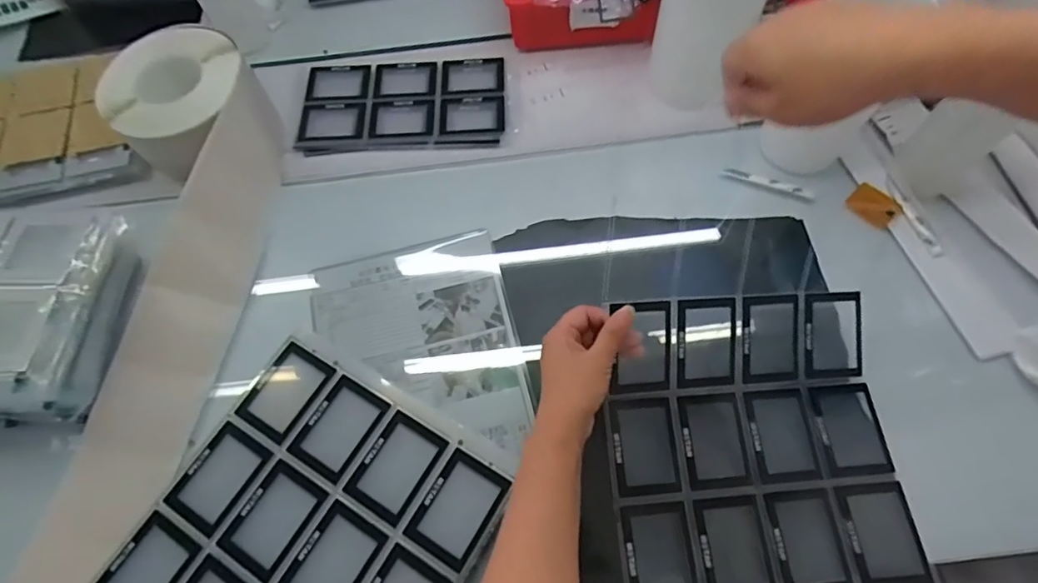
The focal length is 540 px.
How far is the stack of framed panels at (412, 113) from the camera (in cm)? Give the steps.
Endpoints: (300, 113), (504, 103)
True size ≈ 27.2 cm
Size in pixels = √((504 - 300)² + (113 - 103)²) = 204 px
Depth = focal length × true size / size in pixels = 540 × 27.2 / 204 = 72.0 cm
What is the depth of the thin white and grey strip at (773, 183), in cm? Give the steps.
Endpoints: (722, 171), (814, 196)
True size ≈ 11.6 cm
Size in pixels = √((814 - 722)² + (196 - 171)²) = 95 px
Depth = focal length × true size / size in pixels = 540 × 11.6 / 95 = 65.9 cm
